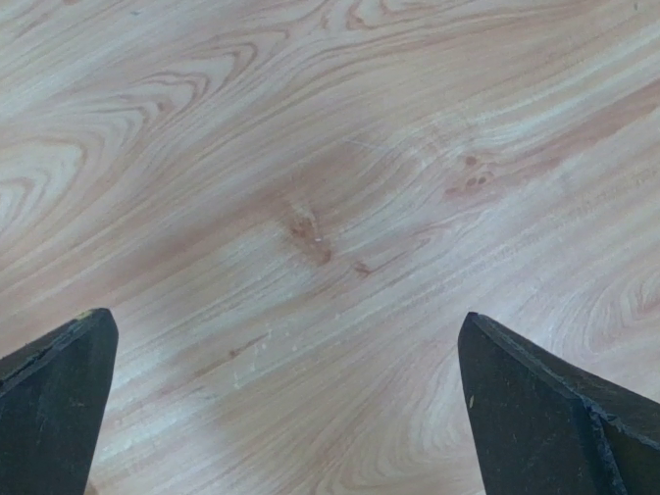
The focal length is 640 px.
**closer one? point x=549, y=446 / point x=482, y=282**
point x=549, y=446

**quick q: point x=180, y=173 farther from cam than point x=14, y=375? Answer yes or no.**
Yes

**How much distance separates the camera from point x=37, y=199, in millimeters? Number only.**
308

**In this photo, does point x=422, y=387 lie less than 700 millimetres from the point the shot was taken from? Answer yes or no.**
Yes

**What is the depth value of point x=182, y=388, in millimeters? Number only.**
307

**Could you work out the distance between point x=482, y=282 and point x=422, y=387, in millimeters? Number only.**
61

